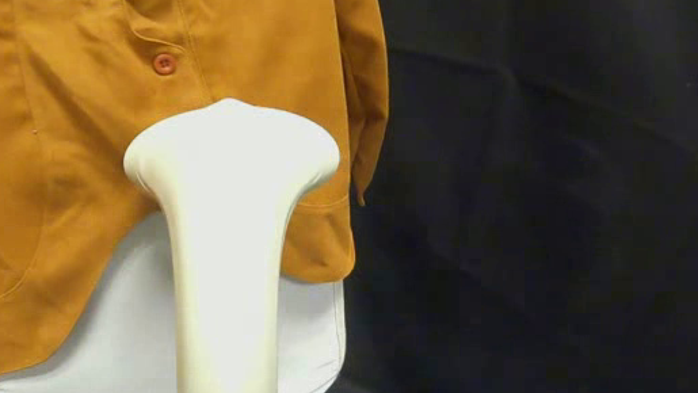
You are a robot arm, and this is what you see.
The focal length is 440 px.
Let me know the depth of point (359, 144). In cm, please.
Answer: Approximately 46 centimeters.
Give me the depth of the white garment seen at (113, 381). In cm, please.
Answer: Approximately 29 centimeters.
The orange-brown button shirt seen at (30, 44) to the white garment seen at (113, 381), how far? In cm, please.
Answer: Approximately 30 centimeters.
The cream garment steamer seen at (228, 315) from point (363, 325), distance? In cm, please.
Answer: Approximately 95 centimeters.
